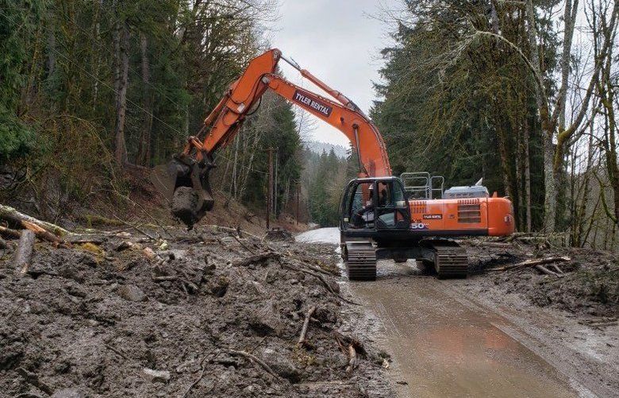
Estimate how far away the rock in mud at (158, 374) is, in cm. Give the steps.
Edge pixels: (141, 372), (171, 376)
Real size ≈ 21.8 cm
Size in pixels = √((171 − 141)² + (376 − 372)²) = 30 px
Focal length ≈ 510 px
Distance = focal length × real size / size in pixels = 510 × 21.8 / 30 = 370.6 cm
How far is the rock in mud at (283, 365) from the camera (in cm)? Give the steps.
Edge pixels: (263, 348), (297, 381)
Real size ≈ 40.2 cm
Size in pixels = √((297 − 263)² + (381 − 348)²) = 47 px
Distance = focal length × real size / size in pixels = 510 × 40.2 / 47 = 436.2 cm
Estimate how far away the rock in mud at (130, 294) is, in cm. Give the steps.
Edge pixels: (118, 291), (146, 296)
Real size ≈ 31.2 cm
Size in pixels = √((146 − 118)² + (296 − 291)²) = 28 px
Distance = focal length × real size / size in pixels = 510 × 31.2 / 28 = 568.3 cm
